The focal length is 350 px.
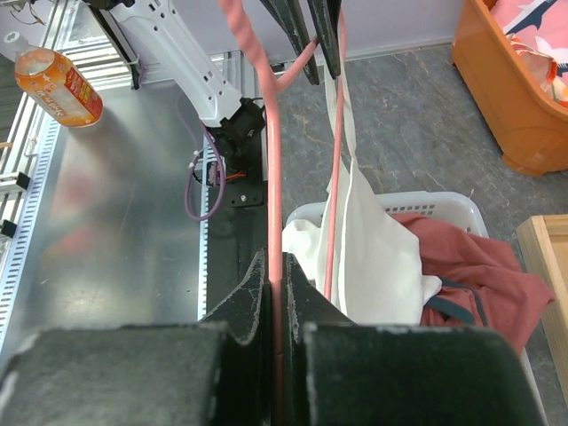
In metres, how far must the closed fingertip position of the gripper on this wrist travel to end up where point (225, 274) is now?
0.449

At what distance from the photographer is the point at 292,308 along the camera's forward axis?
0.291 feet

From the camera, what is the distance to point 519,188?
1.908 feet

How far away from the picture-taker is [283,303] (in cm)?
9.4

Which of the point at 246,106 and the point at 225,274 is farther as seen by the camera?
the point at 225,274

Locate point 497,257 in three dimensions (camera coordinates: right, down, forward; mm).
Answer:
(254, 52, 407)

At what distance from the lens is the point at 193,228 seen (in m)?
0.627

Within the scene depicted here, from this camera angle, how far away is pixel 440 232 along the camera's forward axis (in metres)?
0.452

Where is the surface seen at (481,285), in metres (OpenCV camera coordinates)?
(0.239, 0.086, 0.413)

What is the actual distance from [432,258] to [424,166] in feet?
0.774

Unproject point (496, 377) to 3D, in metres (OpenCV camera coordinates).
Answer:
(0.020, 0.015, 0.032)

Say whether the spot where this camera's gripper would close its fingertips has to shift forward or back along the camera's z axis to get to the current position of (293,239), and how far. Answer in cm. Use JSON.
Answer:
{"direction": "forward", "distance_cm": 32.3}

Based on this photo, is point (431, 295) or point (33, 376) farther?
point (431, 295)

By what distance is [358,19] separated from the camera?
0.745m

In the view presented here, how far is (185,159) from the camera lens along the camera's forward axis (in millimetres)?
697

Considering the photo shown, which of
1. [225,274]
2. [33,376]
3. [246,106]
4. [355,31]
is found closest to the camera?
[33,376]

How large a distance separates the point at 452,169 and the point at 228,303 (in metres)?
0.618

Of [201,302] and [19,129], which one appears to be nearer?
[201,302]

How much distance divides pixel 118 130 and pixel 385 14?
2.069 ft

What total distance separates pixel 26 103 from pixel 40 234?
1.249ft

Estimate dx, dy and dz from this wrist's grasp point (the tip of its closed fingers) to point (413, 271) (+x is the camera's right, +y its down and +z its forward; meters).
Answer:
(0.141, 0.040, 0.218)

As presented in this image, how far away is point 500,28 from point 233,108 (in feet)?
1.370

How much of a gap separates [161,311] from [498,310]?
48.2cm

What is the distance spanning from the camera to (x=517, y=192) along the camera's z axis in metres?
0.580

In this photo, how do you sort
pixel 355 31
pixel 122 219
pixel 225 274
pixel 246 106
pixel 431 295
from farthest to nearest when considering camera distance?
pixel 355 31
pixel 122 219
pixel 225 274
pixel 246 106
pixel 431 295

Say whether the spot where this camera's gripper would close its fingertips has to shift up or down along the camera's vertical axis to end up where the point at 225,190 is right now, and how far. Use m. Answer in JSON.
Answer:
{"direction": "up", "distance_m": 0.064}

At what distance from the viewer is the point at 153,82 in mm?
804
